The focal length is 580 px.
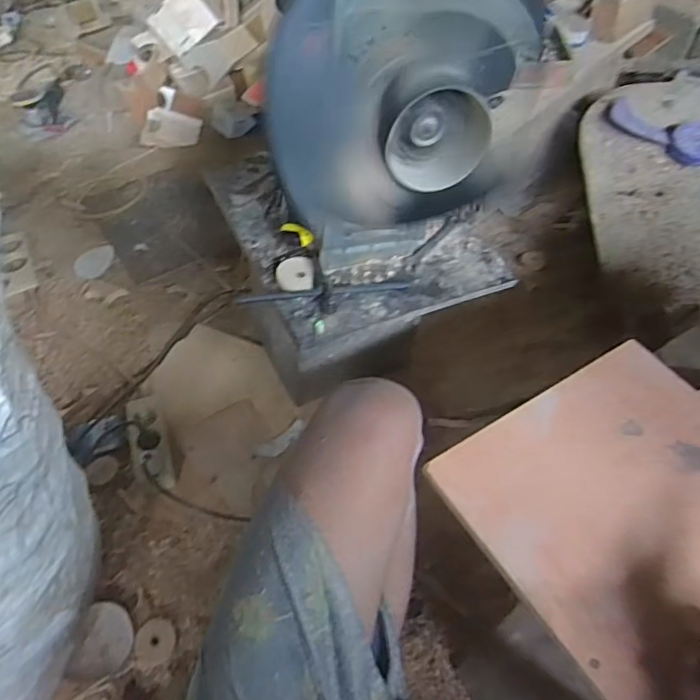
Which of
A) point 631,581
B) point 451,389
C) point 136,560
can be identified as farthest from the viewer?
point 451,389

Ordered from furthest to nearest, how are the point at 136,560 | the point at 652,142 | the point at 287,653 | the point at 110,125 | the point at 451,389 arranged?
1. the point at 110,125
2. the point at 652,142
3. the point at 451,389
4. the point at 136,560
5. the point at 287,653

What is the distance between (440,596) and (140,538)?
0.442 meters

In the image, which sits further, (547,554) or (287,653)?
(547,554)

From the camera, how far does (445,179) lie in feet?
1.829

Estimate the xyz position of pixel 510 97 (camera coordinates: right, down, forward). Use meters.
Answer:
(0.342, -0.550, 1.243)

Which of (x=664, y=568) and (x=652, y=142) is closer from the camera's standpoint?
(x=664, y=568)

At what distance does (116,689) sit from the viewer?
0.741 meters

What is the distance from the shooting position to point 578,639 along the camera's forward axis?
0.480m

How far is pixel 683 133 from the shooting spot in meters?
1.299

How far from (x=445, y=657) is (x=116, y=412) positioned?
2.125ft

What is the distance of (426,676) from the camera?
0.740 m

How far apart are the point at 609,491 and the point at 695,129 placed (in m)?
1.094

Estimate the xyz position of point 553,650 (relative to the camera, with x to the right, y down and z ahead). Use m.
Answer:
(0.165, 0.246, 0.504)

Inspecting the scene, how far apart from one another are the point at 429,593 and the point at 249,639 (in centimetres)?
40.8

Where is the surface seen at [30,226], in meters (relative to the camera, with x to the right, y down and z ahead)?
(-0.809, -0.313, 1.384)

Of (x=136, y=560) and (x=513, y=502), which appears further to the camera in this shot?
(x=136, y=560)

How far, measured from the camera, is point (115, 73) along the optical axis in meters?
1.890

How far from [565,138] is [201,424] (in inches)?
43.05

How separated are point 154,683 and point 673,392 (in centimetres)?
71.0

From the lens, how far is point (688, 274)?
115.2 cm

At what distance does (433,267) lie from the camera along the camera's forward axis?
79.6 centimetres

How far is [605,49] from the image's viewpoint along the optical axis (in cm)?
139.8
